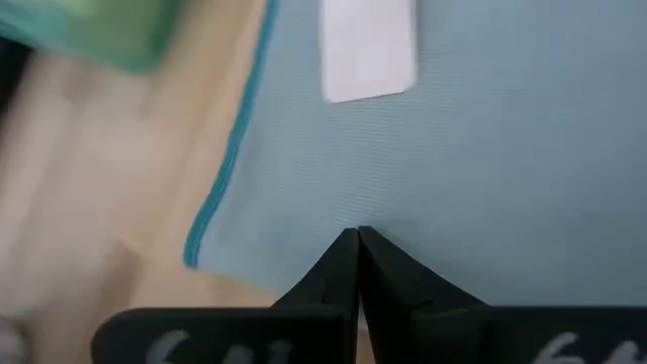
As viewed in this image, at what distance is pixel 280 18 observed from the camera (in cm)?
12.8

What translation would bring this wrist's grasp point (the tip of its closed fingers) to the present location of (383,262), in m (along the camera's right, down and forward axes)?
(0.004, -0.001, -0.031)

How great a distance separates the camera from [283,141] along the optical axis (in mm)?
118

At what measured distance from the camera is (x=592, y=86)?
79 millimetres

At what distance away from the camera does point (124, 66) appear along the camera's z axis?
170 millimetres

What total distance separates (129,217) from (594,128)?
0.172m

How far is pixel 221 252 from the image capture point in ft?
0.402

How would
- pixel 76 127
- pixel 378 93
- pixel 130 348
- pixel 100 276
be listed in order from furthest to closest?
pixel 76 127
pixel 100 276
pixel 378 93
pixel 130 348

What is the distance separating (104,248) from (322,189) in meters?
0.117

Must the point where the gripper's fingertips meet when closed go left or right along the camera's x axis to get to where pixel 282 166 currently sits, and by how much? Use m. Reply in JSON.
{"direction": "left", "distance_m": 0.026}

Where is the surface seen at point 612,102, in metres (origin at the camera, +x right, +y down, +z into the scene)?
(0.068, -0.020, 0.077)

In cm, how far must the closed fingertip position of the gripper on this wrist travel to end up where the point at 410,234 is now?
2.2

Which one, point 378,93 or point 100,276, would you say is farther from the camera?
point 100,276

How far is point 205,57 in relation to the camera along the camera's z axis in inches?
5.66

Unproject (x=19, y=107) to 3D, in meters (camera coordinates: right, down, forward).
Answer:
(-0.206, -0.052, 0.218)

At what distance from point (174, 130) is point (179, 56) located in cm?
3.7

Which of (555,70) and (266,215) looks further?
(266,215)

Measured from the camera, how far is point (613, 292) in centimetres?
7.2

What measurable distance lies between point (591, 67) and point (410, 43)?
0.048 m

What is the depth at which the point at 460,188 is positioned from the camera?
0.293 ft

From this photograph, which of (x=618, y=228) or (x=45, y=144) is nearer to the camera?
(x=618, y=228)

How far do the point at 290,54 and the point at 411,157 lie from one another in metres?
0.062

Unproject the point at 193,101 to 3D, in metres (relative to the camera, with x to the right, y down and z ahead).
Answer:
(-0.058, -0.037, 0.142)

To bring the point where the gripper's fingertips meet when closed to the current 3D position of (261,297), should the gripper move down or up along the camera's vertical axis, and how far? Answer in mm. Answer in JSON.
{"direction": "down", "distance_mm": 19}

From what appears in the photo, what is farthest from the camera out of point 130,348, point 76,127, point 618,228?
point 76,127

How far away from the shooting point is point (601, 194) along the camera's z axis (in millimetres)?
76

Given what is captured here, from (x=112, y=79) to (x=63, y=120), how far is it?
4.7 centimetres
